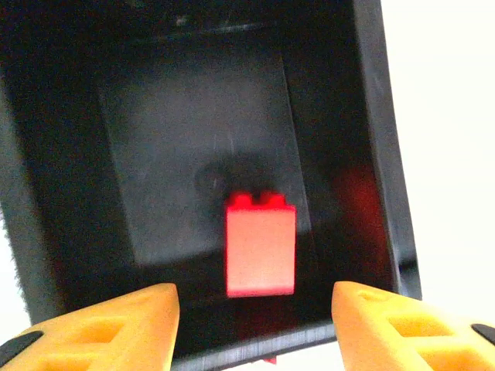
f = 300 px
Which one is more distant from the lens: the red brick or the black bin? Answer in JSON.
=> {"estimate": "red brick"}
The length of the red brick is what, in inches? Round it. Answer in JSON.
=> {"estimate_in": 2}
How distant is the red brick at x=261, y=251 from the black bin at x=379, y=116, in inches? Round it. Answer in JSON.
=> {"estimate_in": 3}
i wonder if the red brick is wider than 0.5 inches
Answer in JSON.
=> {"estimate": true}
